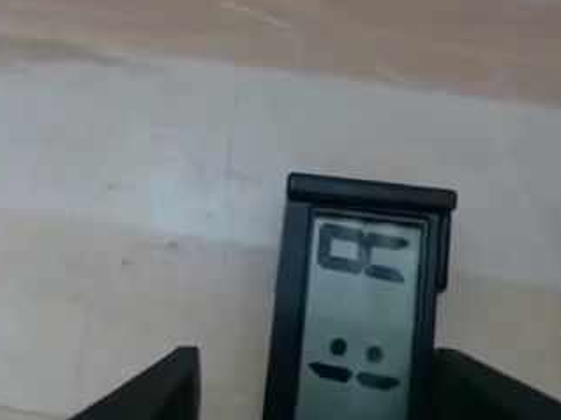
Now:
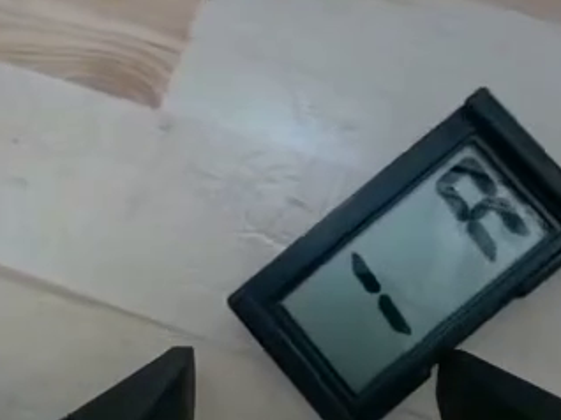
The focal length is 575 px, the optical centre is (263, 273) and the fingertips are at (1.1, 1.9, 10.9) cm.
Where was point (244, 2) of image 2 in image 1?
[2, 90]
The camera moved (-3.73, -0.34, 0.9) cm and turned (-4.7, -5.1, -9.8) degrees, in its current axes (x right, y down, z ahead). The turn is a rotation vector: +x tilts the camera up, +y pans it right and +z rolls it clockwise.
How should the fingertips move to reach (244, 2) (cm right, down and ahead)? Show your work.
Same point in image 1: (2, 90)
Lens distortion: small
With the camera's turn undone = (2, 90) rotated by (4.7, 5.1, 9.8) degrees = (92, 6)
Shift in x = 92 - 244 = -152 px
Pixels from centre = 92 - 263 = -171 px
Depth = (focal length * move right - pixels from centre * move ahead) / shift = (575 * (-3.73) - (-171) * 0.9) / (-152) = (-2144.75 - (-153.9)) / (-152) = -1990.85 / (-152) = 13.1 cm
Right of the camera = (x - centre x) * depth / focal length = (244 - 263) * 13.1 / 575 = -0.4 cm
Down from the camera = (y - centre y) * depth / focal length = (2 - 273) * 13.1 / 575 = -6.2 cm
From the fingertips = (right, down, depth) - fingertips = (-0.4, -6.2, 13.1) - (1.1, 1.9, 10.9) = (-1.5, -8.1, 2.2) cm
If I closed now, would that point be between the fingertips? no
